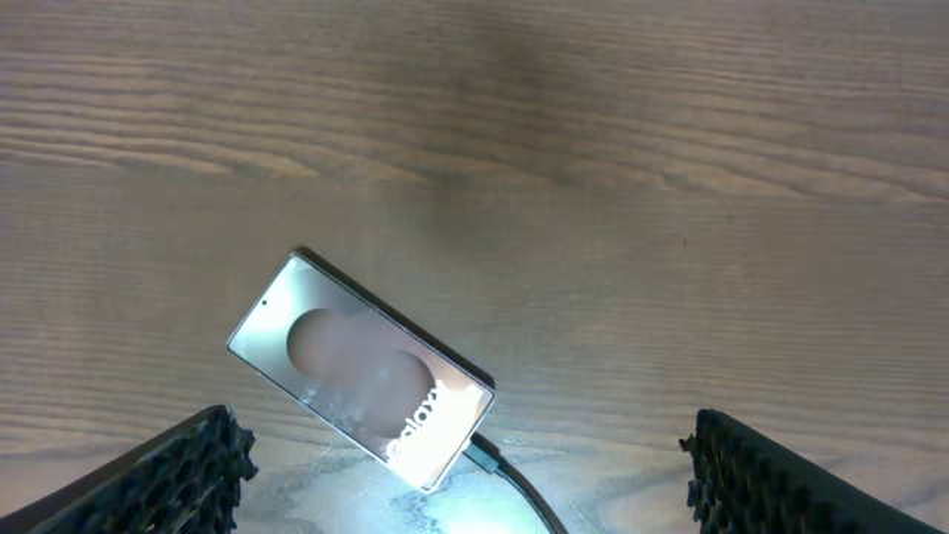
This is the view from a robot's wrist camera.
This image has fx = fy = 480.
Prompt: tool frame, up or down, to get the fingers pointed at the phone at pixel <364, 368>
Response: Down.

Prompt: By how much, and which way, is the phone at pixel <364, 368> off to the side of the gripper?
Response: 7.3 cm left.

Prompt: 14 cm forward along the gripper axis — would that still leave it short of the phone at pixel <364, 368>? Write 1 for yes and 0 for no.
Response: 1

